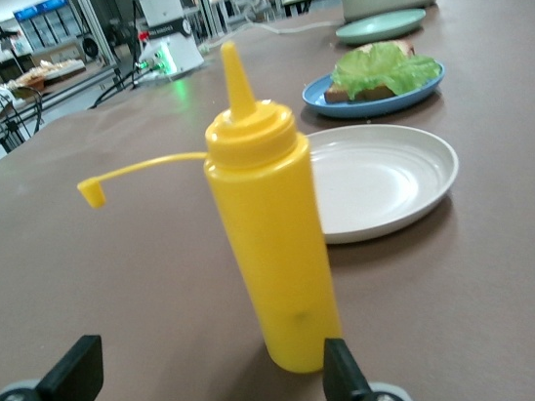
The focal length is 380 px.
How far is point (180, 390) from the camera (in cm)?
23.1
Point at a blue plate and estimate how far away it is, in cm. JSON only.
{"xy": [350, 109], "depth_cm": 49.1}
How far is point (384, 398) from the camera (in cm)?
10.4
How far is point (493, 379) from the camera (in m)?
0.188
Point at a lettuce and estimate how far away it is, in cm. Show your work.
Position in the image: (361, 70)
Endpoints: (332, 74), (439, 64)
Size in the image = √((439 - 332)² + (74 - 64)²) = 107 px
True size ≈ 14.9 cm
Depth = focal length · true size / size in the image = 380 · 14.9 / 107 = 52.9 cm
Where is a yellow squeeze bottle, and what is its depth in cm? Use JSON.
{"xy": [257, 160], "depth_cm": 14.6}
